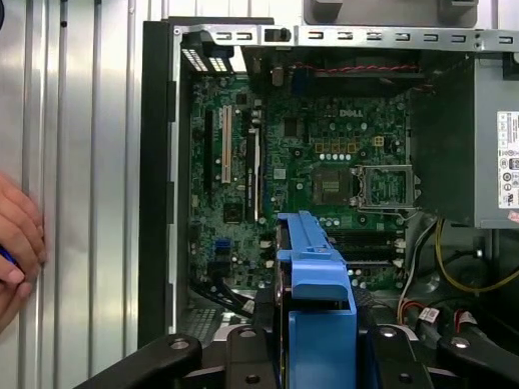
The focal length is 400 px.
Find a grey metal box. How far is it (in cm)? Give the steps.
Position in the image: (454, 136)
Edges: (492, 55), (492, 228)
Size in pixels = 228 - 55 = 173 px
True size ≈ 13.9 cm
Distance from the camera = focal length * true size / size in pixels = 400 * 13.9 / 173 = 32.1 cm
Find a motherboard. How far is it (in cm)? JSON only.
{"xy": [274, 153], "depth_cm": 45.2}
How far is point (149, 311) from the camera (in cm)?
28.8
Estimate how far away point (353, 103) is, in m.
0.46
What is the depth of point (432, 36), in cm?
30.2
